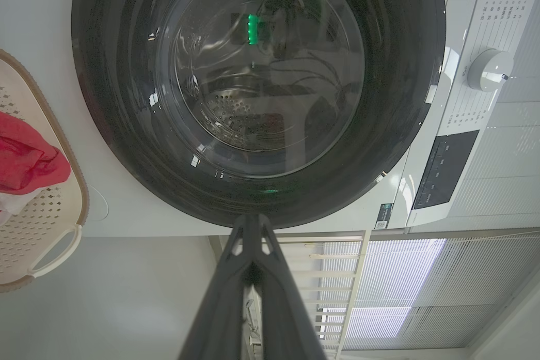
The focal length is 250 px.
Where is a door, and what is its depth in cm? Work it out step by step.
Position in the image: (127, 128)
Edge pixels: (91, 114), (423, 114)
Size in pixels = 423 − 91 = 332 px
Physical size ≈ 48.2 cm
Distance = focal length × physical size / size in pixels = 250 × 48.2 / 332 = 36.3 cm
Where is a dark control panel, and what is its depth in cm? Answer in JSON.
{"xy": [442, 171], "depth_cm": 43.8}
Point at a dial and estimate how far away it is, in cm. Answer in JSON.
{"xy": [487, 69], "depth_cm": 33.4}
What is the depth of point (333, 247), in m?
1.672
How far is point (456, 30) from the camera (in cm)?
32.0
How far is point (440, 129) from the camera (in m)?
0.395
